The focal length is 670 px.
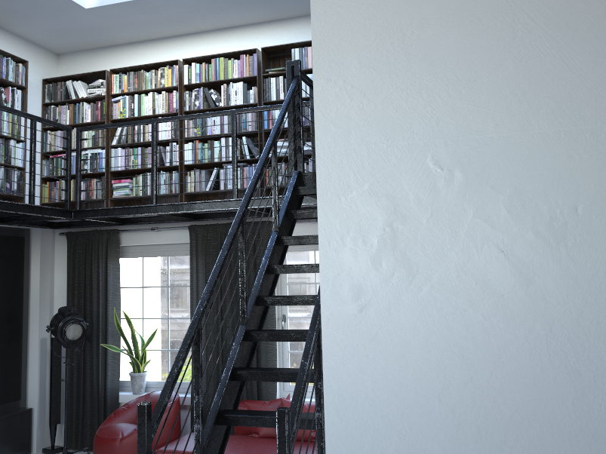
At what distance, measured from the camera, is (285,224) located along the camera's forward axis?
169 inches

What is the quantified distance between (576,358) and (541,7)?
0.92 metres

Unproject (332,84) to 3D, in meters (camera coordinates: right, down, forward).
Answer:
(0.09, -0.42, 1.95)

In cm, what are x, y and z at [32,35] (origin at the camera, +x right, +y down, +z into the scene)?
(-297, -211, 717)

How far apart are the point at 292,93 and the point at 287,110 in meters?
0.21

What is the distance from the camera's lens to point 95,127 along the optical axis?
652cm

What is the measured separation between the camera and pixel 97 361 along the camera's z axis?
23.9ft

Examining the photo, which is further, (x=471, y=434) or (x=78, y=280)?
(x=78, y=280)

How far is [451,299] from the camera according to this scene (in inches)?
71.5

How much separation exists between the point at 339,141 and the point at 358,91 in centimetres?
16

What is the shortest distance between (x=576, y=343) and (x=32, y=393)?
6874 mm

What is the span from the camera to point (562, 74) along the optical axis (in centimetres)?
176

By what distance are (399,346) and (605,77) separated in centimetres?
89

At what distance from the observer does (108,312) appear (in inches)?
289

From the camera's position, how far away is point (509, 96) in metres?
1.80

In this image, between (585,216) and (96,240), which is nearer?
(585,216)

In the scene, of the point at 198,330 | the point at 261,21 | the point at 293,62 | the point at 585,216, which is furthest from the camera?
the point at 261,21

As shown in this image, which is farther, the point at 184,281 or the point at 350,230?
the point at 184,281

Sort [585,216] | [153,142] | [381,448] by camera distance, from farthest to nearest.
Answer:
[153,142] > [381,448] > [585,216]

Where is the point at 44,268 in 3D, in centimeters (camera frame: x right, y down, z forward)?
(-292, 46, 749)

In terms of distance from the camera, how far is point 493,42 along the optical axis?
1.82 metres

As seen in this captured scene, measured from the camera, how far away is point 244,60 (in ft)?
22.4

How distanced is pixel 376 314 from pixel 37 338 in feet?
21.0
